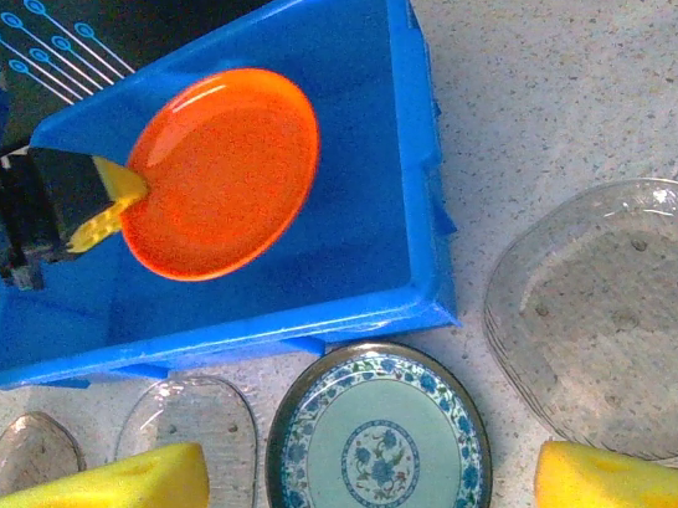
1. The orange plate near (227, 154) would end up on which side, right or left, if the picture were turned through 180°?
Right
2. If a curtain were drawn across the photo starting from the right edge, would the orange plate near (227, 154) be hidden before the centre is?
No
